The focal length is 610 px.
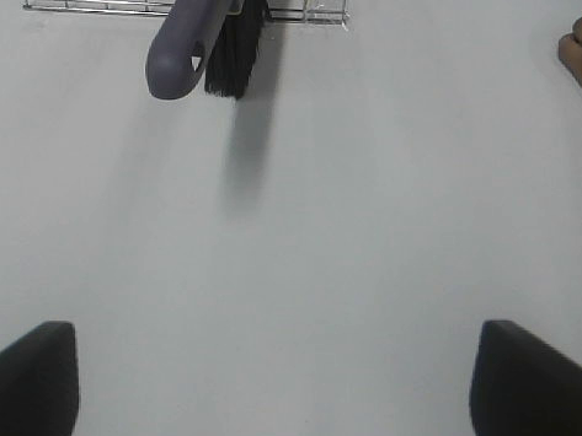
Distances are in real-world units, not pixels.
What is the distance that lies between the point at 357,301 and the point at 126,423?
0.154 metres

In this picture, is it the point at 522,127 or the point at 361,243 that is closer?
the point at 361,243

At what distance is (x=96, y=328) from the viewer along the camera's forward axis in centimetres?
36.8

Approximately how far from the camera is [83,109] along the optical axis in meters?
0.483

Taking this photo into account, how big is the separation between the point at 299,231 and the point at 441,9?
308mm

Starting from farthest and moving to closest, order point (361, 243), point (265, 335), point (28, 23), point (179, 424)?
1. point (28, 23)
2. point (361, 243)
3. point (265, 335)
4. point (179, 424)

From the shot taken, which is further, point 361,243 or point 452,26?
point 452,26

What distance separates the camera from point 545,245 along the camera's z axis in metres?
0.429

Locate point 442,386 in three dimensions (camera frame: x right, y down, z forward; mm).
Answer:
(87, 97, 361)

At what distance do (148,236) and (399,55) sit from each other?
284mm

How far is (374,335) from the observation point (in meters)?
0.377

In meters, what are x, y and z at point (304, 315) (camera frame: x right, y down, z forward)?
(0.008, 0.060, 0.383)

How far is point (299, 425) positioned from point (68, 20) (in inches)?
16.39

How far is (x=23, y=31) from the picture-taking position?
538 millimetres

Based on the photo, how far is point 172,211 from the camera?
0.425 metres

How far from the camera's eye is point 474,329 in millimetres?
385

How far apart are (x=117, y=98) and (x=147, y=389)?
0.250m

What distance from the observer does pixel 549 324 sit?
1.281 ft

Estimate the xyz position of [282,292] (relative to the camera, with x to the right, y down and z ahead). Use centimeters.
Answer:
(-0.6, 4.8, 39.2)

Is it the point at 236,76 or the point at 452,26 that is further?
the point at 452,26

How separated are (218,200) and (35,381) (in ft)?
1.109

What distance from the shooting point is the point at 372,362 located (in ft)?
1.204

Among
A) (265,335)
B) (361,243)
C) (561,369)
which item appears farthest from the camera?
(361,243)
